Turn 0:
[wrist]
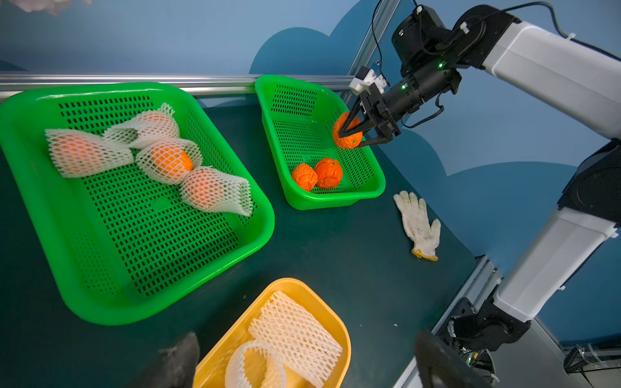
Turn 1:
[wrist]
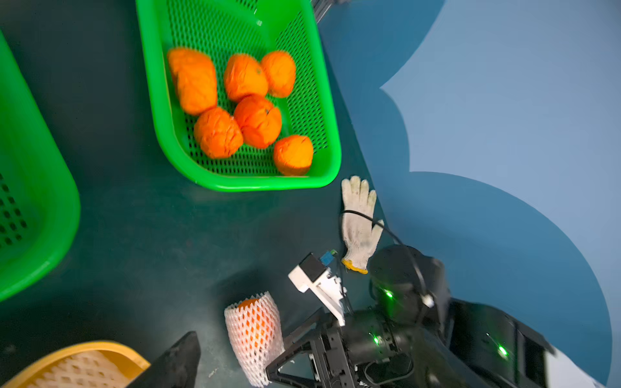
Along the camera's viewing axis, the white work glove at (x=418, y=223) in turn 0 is 60.8 centimetres out.
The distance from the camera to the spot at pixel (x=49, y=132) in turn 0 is 31.9 centimetres.
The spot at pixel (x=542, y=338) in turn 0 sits 57.2 centimetres from the camera.
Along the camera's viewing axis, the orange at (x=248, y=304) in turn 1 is 27.8 centimetres out.
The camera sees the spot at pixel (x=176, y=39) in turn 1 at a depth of 31.7 centimetres.
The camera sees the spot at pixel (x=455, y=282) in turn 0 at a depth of 56.6 centimetres.
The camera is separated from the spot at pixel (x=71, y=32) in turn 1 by 25.4 centimetres.
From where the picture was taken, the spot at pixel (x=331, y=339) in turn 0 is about 33.4 centimetres away.
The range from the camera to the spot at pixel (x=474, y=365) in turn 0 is 45.2 centimetres.
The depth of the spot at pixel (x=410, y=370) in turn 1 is 22.9 centimetres.
